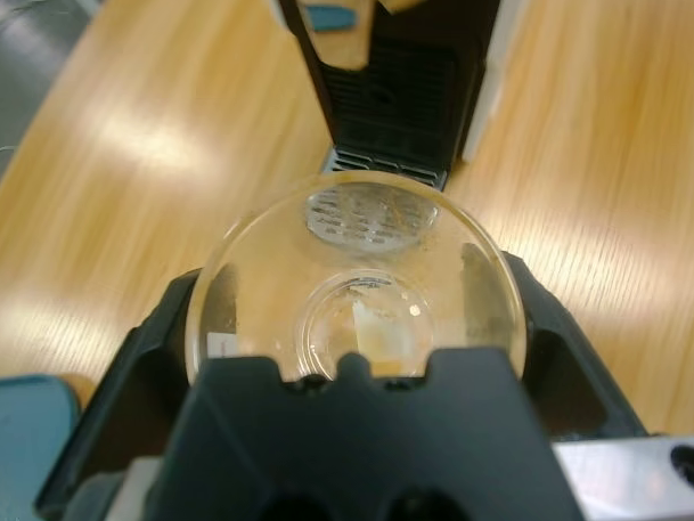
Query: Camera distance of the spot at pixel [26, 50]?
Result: around 63.5 in
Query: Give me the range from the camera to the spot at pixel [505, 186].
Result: around 9.6 in
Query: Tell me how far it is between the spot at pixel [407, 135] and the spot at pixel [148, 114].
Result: around 9.9 in
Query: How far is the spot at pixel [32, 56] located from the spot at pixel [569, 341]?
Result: around 92.8 in
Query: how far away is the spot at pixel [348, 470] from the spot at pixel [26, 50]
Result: around 95.2 in
